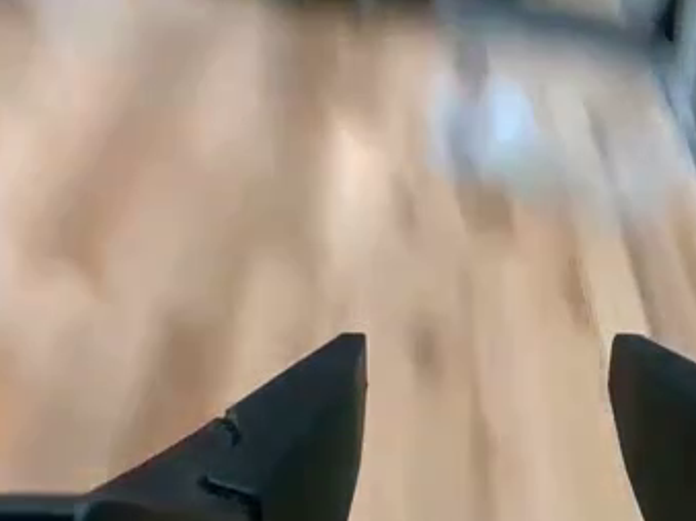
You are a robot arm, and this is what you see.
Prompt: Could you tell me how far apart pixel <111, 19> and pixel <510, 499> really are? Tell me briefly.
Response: Pixel <111, 19> and pixel <510, 499> sit about 49.2 centimeters from each other.

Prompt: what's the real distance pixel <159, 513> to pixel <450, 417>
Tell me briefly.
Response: Pixel <159, 513> and pixel <450, 417> sit about 34.9 centimeters from each other.

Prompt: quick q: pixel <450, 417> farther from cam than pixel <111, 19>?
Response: no

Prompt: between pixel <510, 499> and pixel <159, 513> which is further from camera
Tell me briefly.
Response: Seen from the camera, of pixel <510, 499> and pixel <159, 513> the further one is pixel <510, 499>.

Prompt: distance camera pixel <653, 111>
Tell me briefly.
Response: The camera sees pixel <653, 111> at a depth of 62.9 centimeters.

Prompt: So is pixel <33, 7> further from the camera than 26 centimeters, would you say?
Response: yes

